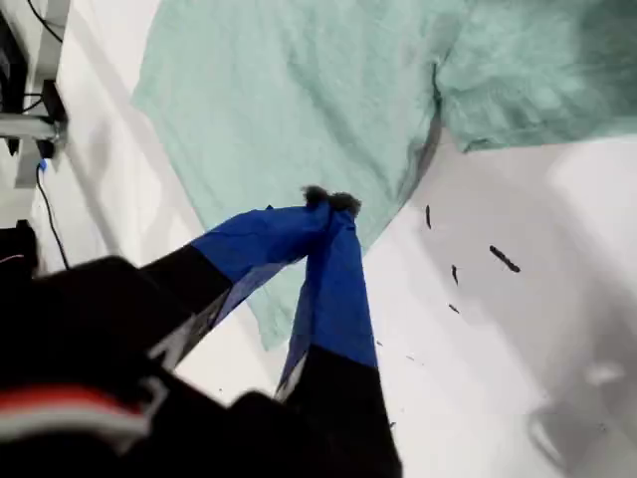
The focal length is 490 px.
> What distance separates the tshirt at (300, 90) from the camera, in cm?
27.2
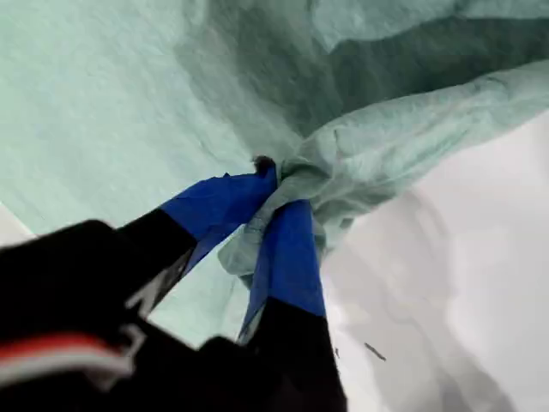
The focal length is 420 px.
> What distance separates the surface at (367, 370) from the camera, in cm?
24.5
